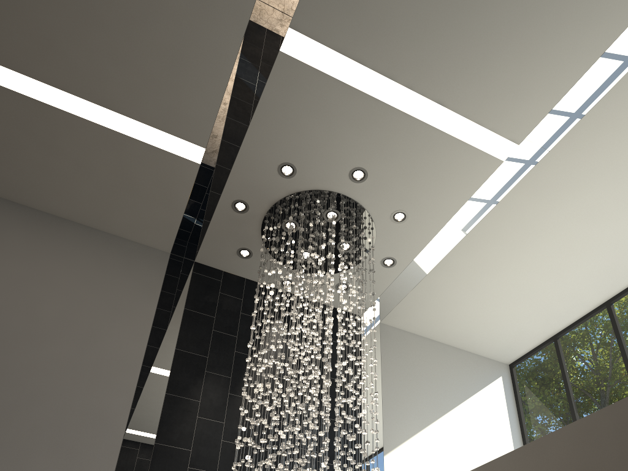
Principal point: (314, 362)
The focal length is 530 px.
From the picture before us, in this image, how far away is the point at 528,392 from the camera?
7.65 meters

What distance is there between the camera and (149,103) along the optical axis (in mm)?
4751

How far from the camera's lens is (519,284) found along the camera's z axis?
657 centimetres

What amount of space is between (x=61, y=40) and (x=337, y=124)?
2.38 metres

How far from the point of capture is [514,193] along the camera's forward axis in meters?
5.41

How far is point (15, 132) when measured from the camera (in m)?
5.07

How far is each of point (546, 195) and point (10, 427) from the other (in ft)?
18.4

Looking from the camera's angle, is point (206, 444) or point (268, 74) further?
point (206, 444)

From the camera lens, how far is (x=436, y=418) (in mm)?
6971

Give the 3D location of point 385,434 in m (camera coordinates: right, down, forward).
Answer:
(0.88, 0.88, 6.48)

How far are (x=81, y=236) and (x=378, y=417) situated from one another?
13.3ft

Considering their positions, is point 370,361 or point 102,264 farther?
point 370,361

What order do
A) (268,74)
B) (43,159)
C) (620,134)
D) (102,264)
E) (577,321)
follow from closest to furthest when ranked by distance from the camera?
(268,74) → (620,134) → (43,159) → (102,264) → (577,321)

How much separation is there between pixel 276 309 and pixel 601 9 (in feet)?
11.3

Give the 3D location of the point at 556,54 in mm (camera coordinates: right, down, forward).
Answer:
(1946, -2469, 4243)

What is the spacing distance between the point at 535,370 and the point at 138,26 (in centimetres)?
637

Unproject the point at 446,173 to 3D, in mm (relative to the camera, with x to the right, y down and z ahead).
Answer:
(1316, -1876, 5240)

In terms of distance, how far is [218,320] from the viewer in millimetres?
6220

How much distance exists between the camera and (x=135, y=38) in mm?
4279

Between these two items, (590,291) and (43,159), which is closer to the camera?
(43,159)

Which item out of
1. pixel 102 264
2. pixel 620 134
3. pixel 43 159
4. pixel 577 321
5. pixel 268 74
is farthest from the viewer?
pixel 577 321

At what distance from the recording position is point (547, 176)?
522 cm

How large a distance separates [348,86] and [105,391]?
11.9 feet
